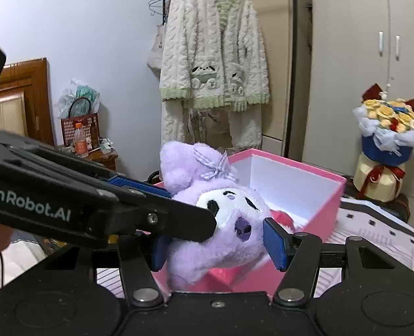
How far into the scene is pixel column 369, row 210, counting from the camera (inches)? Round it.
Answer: 19 in.
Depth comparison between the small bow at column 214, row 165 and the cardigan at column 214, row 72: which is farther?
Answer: The cardigan.
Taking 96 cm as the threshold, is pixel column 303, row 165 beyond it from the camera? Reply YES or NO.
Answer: NO.
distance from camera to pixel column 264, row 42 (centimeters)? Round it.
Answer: 120 cm.
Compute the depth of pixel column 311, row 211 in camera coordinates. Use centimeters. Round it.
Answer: 43 cm.
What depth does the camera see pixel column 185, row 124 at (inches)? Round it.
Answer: 47 in.
